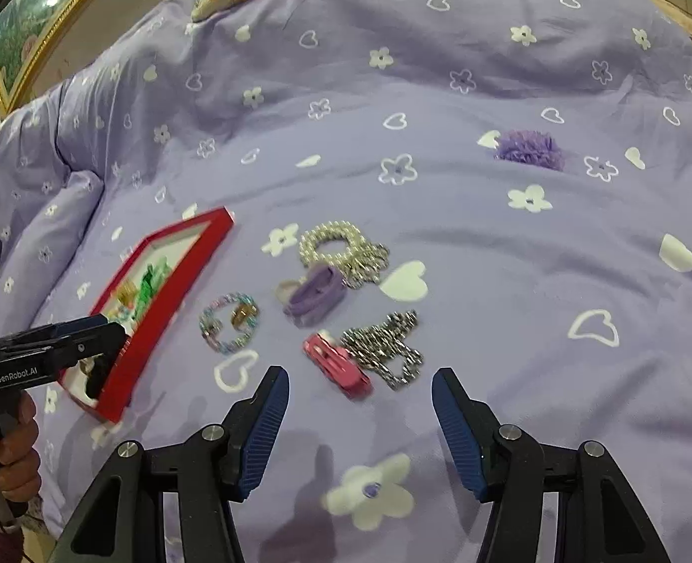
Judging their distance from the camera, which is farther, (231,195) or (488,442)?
(231,195)

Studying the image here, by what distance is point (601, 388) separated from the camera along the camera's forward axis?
0.342 feet

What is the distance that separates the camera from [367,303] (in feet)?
0.725

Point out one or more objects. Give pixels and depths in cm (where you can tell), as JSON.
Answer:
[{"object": "silver chain", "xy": [388, 344]}, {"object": "pastel bead bracelet", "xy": [228, 322]}, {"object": "purple clip", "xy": [313, 294], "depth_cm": 22.6}, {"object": "pink clip", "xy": [338, 364], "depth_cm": 18.0}, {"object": "purple scrunchie", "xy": [528, 149], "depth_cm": 25.3}, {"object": "bed", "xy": [501, 259], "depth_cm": 20.6}]

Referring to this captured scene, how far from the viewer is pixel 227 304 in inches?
10.60

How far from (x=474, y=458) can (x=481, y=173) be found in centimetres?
27.9

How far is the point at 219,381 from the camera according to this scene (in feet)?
0.673

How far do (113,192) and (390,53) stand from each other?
0.757m

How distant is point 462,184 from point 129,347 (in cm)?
35.3

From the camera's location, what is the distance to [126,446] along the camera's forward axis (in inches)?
2.46

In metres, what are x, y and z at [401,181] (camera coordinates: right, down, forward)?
(0.057, -0.106, 0.308)

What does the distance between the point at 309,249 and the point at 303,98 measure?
0.367 m

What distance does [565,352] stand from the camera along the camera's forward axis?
0.135 m

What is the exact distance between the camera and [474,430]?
0.075 metres

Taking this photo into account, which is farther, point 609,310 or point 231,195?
point 231,195

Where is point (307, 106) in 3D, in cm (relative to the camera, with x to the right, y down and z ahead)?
(-6.9, -30.7, 47.7)

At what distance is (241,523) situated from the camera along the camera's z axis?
11.5 cm

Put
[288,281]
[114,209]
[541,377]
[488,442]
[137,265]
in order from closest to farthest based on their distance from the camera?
[488,442] → [541,377] → [288,281] → [137,265] → [114,209]
